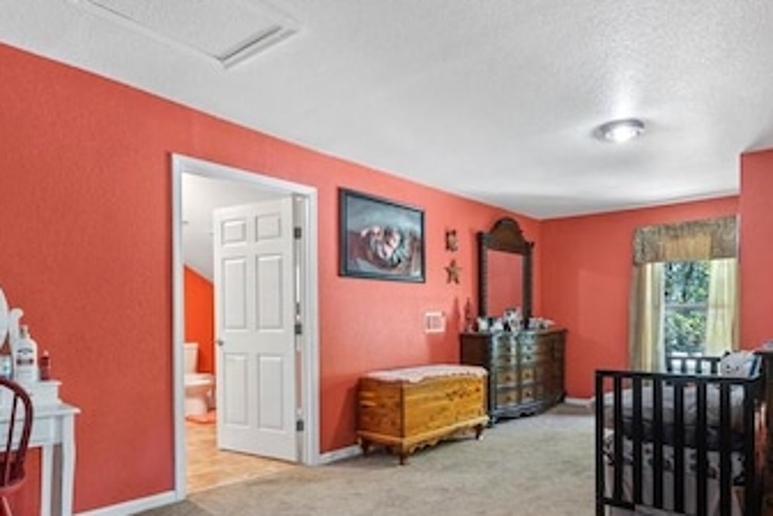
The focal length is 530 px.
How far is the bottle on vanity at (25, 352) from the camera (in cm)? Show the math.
Edge pixels: (23, 324), (27, 387)
True size ≈ 29.4 cm
Size in pixels = √((27 − 23)² + (387 − 324)²) = 63 px
Depth = focal length × true size / size in pixels = 530 × 29.4 / 63 = 247.3 cm
